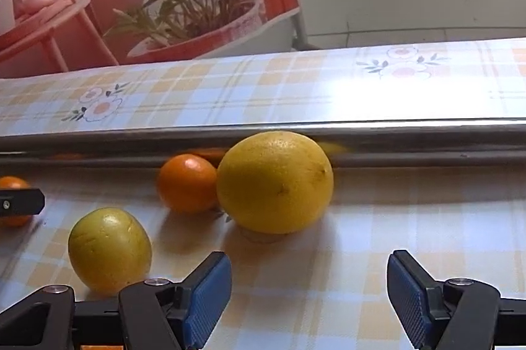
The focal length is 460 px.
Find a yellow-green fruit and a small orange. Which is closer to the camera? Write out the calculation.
Yellow-green fruit: pixel (274, 179), depth ≈ 22.0 cm
Small orange: pixel (188, 179), depth ≈ 25.7 cm
Comparison: 22.0 < 25.7
Closer: yellow-green fruit
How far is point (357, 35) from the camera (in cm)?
139.6
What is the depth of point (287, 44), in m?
1.226
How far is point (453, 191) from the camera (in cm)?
24.8
